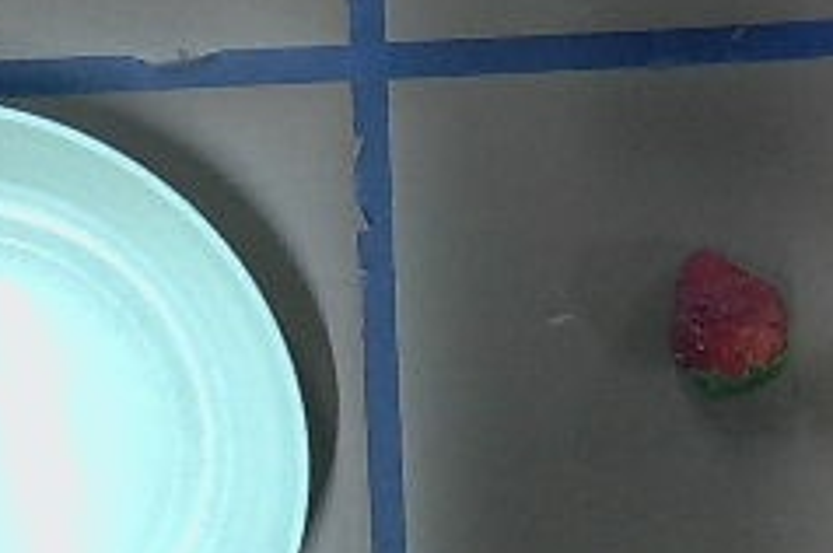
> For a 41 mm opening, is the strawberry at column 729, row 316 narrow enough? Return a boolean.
True
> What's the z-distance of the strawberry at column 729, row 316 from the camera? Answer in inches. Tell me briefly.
The strawberry at column 729, row 316 has a depth from the camera of 17.0 in.
